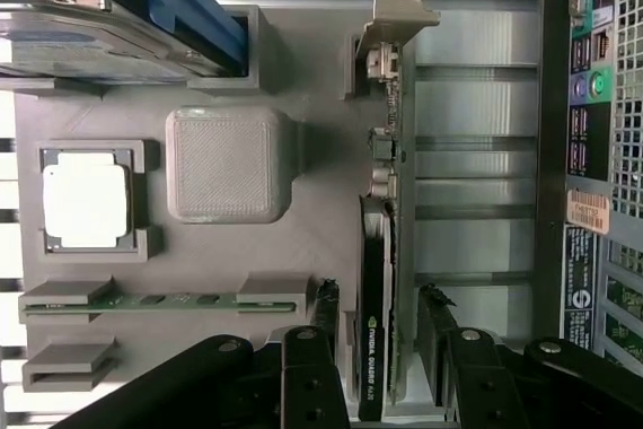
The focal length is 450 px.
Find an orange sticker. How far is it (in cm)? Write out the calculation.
Location: (586, 213)
Edges: (584, 226), (592, 193)
Size in pixels = √((592 - 584)² + (226 - 193)²) = 34 px
Real size ≈ 1.7 cm
Depth = focal length × real size / size in pixels = 450 × 1.7 / 34 = 22.5 cm
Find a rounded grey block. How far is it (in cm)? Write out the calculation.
Location: (230, 165)
Edges: (232, 105), (232, 224)
Size in pixels = 224 - 105 = 119 px
Real size ≈ 2.9 cm
Depth = focal length × real size / size in pixels = 450 × 2.9 / 119 = 11.0 cm
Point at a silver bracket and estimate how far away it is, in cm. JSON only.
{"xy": [397, 18], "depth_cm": 12.6}
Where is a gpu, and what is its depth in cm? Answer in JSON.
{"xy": [379, 225], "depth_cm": 17.6}
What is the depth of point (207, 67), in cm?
18.4
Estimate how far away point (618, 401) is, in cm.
7.9
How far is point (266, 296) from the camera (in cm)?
22.7
